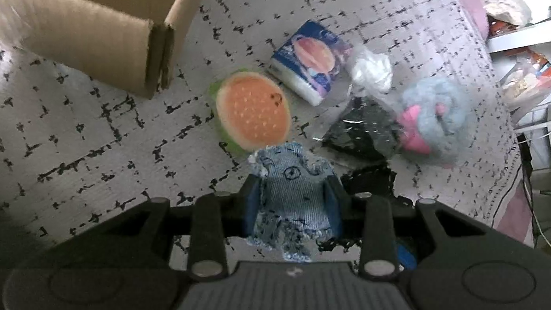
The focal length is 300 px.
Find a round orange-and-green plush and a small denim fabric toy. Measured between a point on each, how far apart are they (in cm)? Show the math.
Round orange-and-green plush: at (253, 111), depth ~ 19.3 cm
Small denim fabric toy: at (293, 196), depth ~ 12.7 cm
Difference in the image plane ~ 4.6 cm
Depth difference = 19.3 - 12.7 = 6.6 cm
Straight-line distance = sqrt(difference in the image plane**2 + depth difference**2) = sqrt(4.6**2 + 6.6**2) = 8.0 cm
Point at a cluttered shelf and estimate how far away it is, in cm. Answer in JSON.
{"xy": [542, 70], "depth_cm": 65.9}
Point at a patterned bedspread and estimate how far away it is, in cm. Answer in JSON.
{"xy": [99, 133], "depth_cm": 16.2}
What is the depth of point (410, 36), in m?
0.36
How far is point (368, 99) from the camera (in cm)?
25.2
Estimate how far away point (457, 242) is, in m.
0.06
